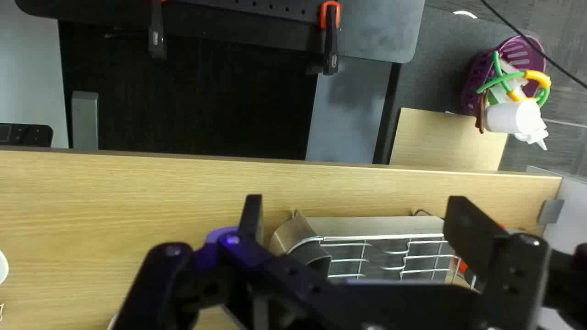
[request] Tell me the distance between the surface at 159,20 and the surface at 187,203. In centimetres, please. Number only.
[reply] 29.4
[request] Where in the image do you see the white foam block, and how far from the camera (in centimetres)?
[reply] Not visible.
[request] need distance the surface at 398,111 to the rack at 376,226
In centimetres, please. Number only.
[reply] 39.5
